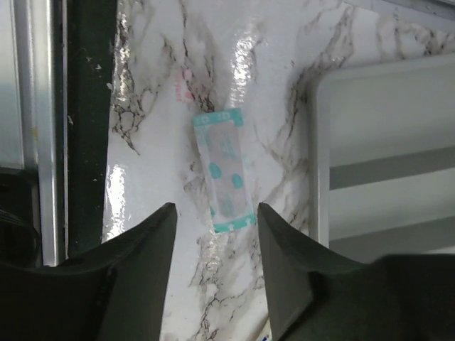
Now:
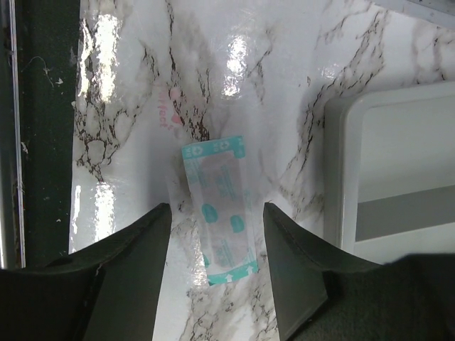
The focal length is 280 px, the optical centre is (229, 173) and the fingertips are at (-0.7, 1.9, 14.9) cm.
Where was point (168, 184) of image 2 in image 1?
[182, 148]
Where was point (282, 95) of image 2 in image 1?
[271, 76]
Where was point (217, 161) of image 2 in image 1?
[220, 129]
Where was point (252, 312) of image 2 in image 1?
[250, 260]
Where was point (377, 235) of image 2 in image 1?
[346, 188]
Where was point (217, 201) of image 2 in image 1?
[221, 161]
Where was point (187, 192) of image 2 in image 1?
[197, 155]
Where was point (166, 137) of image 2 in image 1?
[181, 109]
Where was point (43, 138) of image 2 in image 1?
[85, 113]
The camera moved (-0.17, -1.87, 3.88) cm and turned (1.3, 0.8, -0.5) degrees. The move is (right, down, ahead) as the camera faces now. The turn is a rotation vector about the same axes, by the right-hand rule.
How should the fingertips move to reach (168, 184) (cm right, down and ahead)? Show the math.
In image 1: (182, 148)
Lens distortion: small
Corrected for the turn = (182, 148) rotated by (-1.3, -0.8, 0.5) degrees = (178, 154)
Disparity in y = 154 - 184 = -30 px
Pixels from centre = 154 - 173 = -19 px
Depth = (focal length * move down - pixels from centre * move ahead) / disparity = (280 * (-1.87) - (-19) * 3.88) / (-30) = (-523.6 - (-73.72)) / (-30) = -449.88 / (-30) = 15.0 cm
Right of the camera = (x - centre x) * depth / focal length = (168 - 229) * 15.0 / 280 = -3.3 cm
Down from the camera = (y - centre y) * depth / focal length = (184 - 173) * 15.0 / 280 = 0.6 cm
Offset = (right, down, depth) - fingertips = (-3.3, 0.6, 15.0) - (-0.7, 1.9, 14.9) = (-2.6, -1.3, 0.1) cm
Would the fingertips close on that exact spot? maybe
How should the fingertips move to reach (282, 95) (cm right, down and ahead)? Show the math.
In image 1: (271, 76)
Lens distortion: small, but the parallax is too slight for a reliable depth
Estimated depth: about 14.1 cm
Right of the camera = (x - centre x) * depth / focal length = (282 - 229) * 14.1 / 280 = 2.7 cm
Down from the camera = (y - centre y) * depth / focal length = (95 - 173) * 14.1 / 280 = -3.9 cm
Offset = (right, down, depth) - fingertips = (2.7, -3.9, 14.1) - (-0.7, 1.9, 14.9) = (3.4, -5.8, -0.8) cm
Would the fingertips close on that exact spot? no
